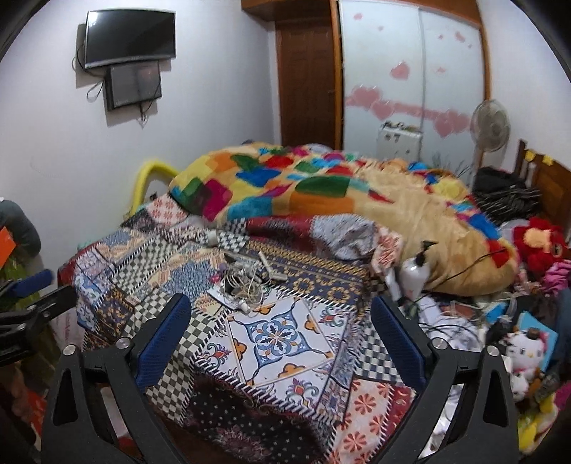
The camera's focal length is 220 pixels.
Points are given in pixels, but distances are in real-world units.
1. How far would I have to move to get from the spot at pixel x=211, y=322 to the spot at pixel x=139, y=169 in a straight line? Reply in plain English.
133cm or so.
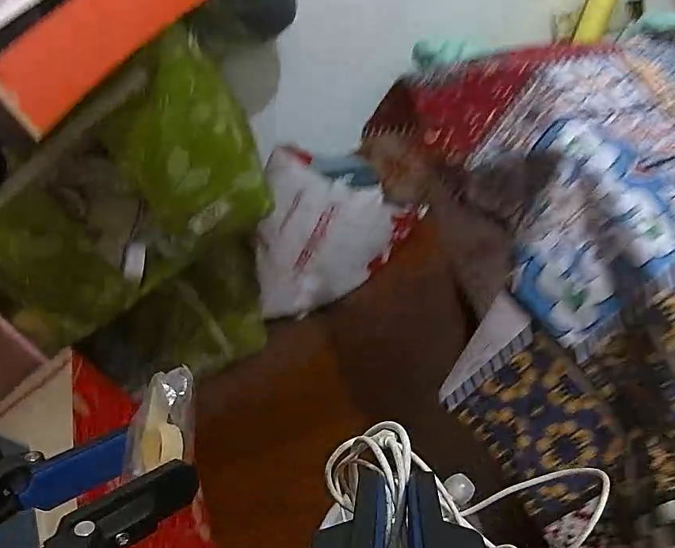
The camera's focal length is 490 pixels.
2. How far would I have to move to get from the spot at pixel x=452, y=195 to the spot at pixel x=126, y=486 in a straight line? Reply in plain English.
37cm or so.
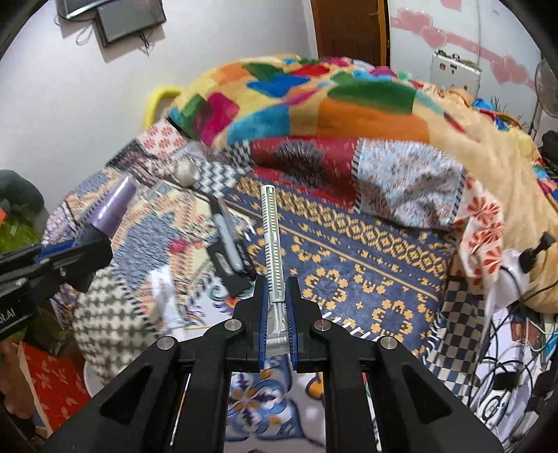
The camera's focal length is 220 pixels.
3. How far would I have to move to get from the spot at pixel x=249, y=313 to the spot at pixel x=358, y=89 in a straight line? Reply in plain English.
38cm or so.
